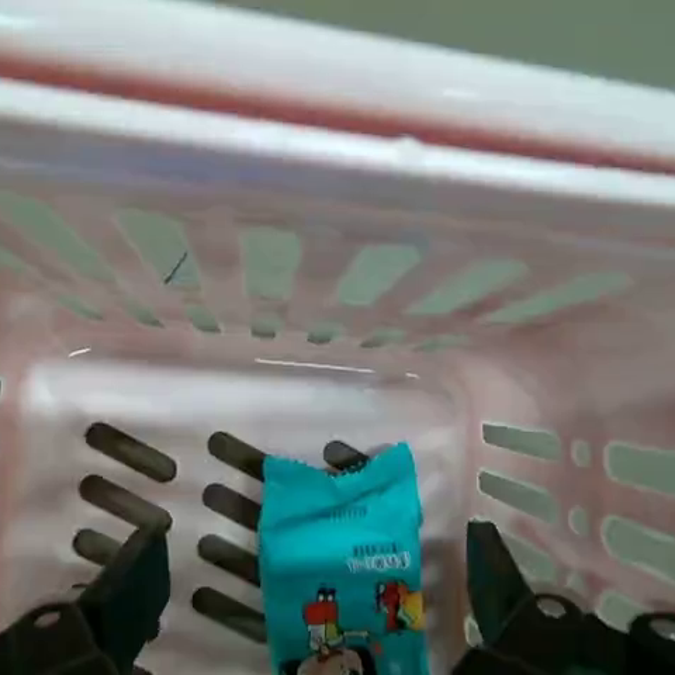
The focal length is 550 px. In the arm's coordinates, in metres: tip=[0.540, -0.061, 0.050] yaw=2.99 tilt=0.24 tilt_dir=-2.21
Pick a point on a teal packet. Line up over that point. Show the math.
Teal packet: pixel (341, 560)
Going straight down, the gripper lands at: (319, 519)
Offset right in the image ≈ 0.007 m
Offset up in the image ≈ -0.011 m
Image right, in the arm's axes = (cos(yaw), sin(yaw)) = (cos(2.99), sin(2.99)) = (-0.989, 0.151)
Image up, in the arm's axes = (-sin(yaw), cos(yaw)) = (-0.151, -0.989)
Move = offset right × image right + offset up × image up = 0.007 × (-0.989, 0.151) + (-0.011) × (-0.151, -0.989) = (-0.005, 0.012) m
Target = tip + move = (0.540, -0.061) + (-0.005, 0.012) = (0.535, -0.049) m
Distance to move = √((-0.005)² + 0.012²) = 0.013 m
Lined up already (within 0.02 m)? 0.013 < 0.02, so yes
